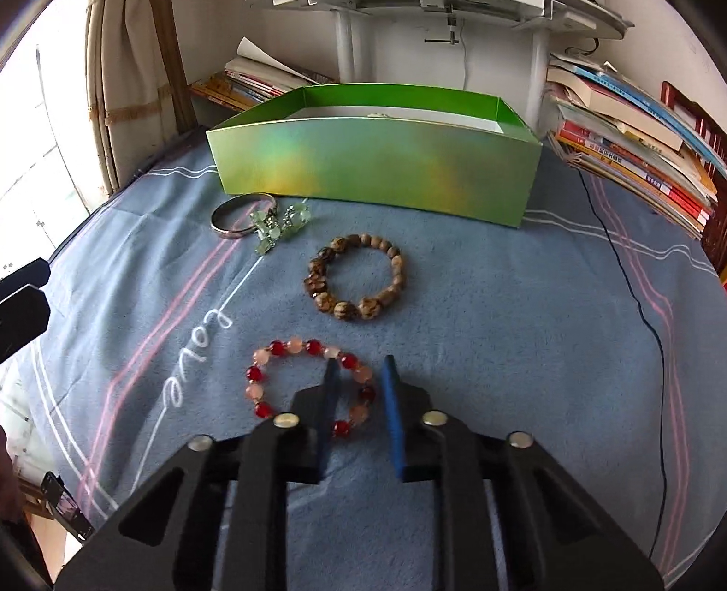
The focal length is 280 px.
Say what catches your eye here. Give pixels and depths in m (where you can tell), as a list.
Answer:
- green box (374, 155): 0.185 m
- pale green trinket (276, 224): 0.202 m
- brown bead bracelet (355, 282)
- black cable (637, 301)
- silver bangle (235, 218)

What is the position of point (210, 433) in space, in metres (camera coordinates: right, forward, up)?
(-0.073, 0.109, -0.066)

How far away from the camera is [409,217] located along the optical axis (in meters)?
0.208

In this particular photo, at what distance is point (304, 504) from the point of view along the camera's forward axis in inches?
3.58

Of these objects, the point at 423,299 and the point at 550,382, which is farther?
the point at 423,299

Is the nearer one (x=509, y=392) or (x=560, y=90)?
(x=509, y=392)

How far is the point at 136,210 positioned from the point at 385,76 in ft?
1.659

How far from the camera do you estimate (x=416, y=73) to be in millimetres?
423

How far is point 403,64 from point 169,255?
530 mm

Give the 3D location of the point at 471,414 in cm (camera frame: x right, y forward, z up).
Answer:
(4.9, 11.3, -5.3)

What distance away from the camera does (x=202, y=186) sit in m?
0.270

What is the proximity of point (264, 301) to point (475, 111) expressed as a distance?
1.110 feet

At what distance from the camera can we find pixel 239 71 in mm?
319

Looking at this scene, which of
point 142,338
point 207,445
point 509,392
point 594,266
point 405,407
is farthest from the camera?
point 594,266

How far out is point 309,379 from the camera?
129 millimetres

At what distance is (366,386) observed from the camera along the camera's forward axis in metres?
0.124

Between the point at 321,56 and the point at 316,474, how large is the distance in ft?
2.150

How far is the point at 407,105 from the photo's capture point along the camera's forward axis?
0.309 metres
